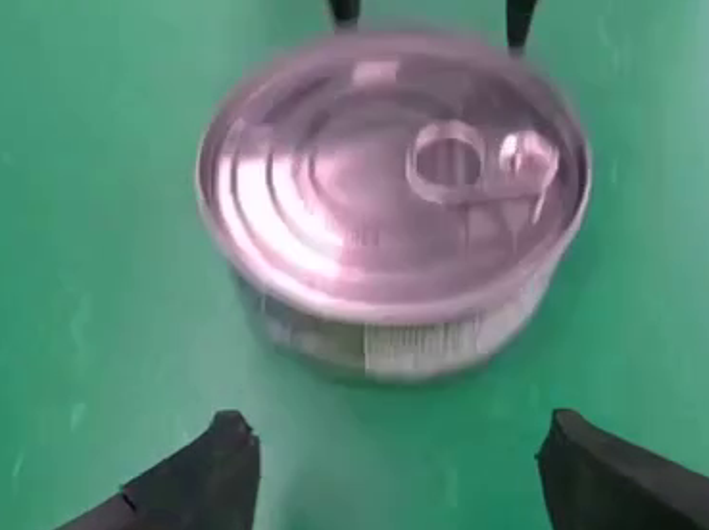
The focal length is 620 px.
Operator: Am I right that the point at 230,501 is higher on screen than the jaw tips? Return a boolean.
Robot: False
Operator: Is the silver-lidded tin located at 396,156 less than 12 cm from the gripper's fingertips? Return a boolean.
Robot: True
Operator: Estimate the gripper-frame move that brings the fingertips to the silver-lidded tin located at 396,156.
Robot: Right 0.2 cm; up 4.6 cm; forward 4.9 cm
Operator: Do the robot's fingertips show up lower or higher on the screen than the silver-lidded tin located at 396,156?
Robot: Lower
